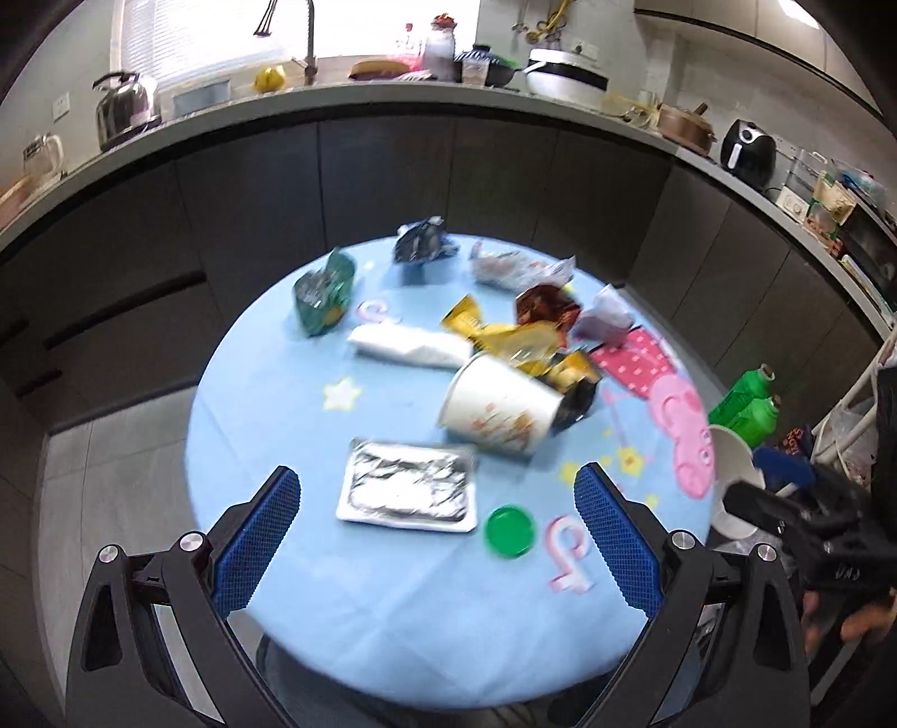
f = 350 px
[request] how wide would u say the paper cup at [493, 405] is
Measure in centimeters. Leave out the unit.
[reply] 8.2
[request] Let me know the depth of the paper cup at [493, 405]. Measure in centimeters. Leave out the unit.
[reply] 25.2
